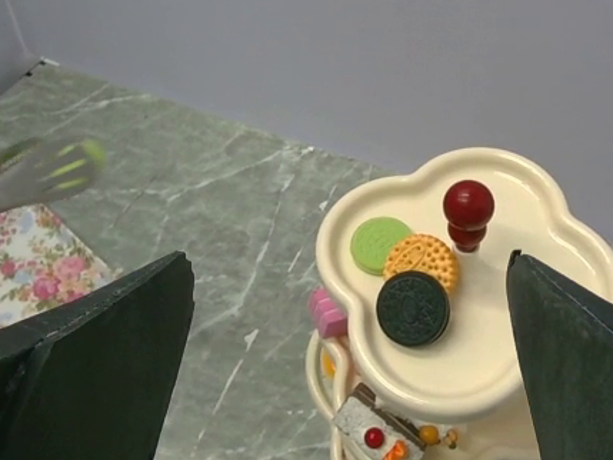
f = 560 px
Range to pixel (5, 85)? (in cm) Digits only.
88.2
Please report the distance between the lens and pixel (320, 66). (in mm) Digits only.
679
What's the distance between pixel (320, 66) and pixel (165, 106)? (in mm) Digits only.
268
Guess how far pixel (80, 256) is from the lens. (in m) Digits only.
0.676
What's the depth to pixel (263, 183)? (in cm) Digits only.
73.9
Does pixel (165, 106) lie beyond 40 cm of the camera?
yes
